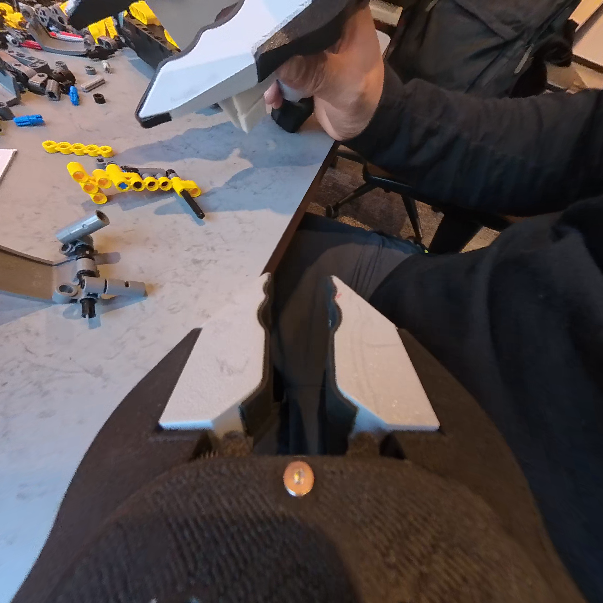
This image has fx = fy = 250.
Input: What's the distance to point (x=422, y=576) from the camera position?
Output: Approximately 3.9cm.
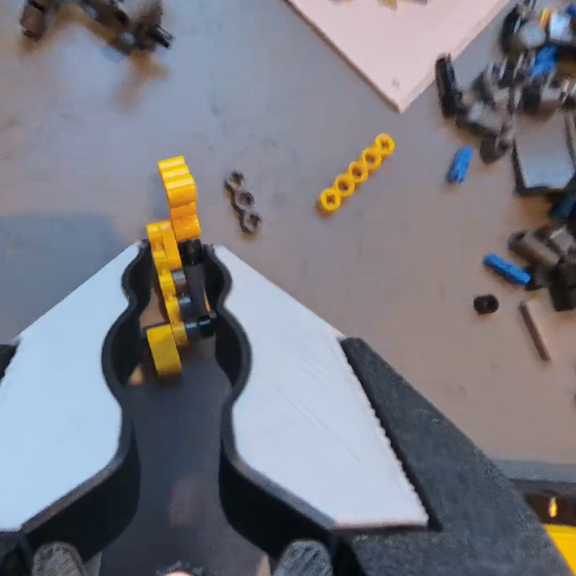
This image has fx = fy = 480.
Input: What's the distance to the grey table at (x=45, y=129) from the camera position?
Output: Approximately 15.0cm.
